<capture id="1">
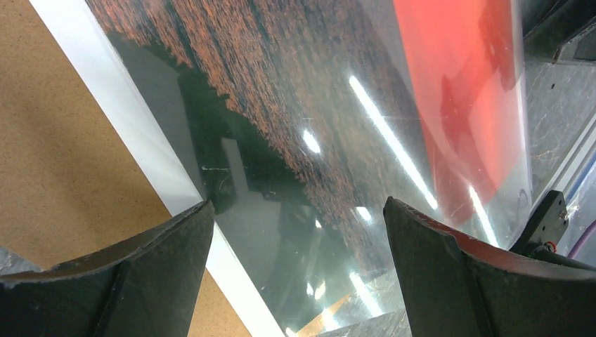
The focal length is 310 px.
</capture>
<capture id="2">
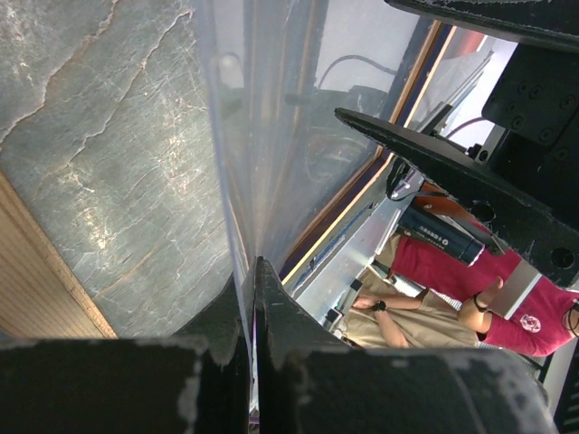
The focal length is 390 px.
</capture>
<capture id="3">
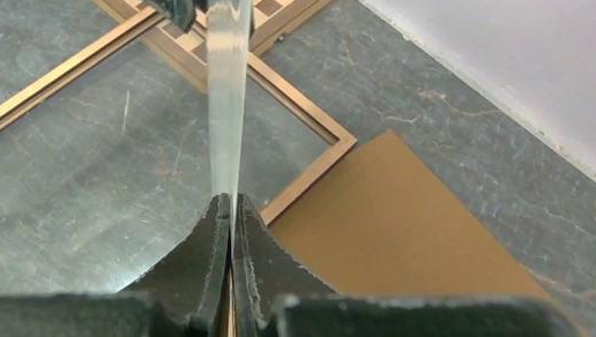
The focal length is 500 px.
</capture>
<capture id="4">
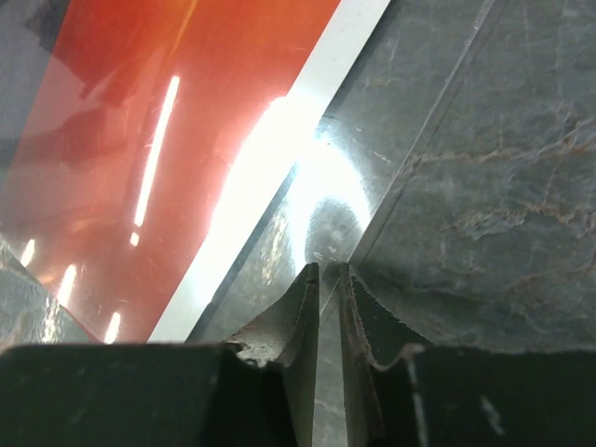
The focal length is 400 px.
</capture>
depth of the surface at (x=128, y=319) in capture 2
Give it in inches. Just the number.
7.8

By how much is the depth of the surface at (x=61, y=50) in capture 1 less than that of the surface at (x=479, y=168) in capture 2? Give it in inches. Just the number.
2.7

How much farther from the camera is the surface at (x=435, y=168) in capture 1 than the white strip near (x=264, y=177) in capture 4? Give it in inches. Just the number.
2.8

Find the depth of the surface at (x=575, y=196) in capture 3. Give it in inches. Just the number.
25.3

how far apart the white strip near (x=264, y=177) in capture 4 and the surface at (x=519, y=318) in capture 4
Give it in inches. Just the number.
4.1

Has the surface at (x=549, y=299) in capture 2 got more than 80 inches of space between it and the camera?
No

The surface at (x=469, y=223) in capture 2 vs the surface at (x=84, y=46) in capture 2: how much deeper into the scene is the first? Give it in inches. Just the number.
38.7

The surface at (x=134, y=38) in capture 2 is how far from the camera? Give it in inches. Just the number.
4.4

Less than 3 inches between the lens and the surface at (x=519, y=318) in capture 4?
No

